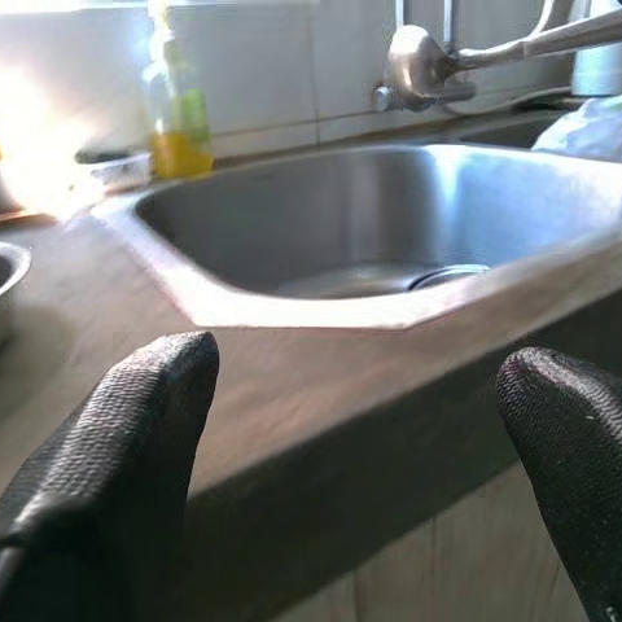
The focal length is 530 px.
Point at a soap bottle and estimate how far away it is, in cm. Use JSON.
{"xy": [180, 135], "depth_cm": 60.5}
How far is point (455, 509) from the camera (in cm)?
28.7
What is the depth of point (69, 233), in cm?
45.2
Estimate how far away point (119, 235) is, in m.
0.42
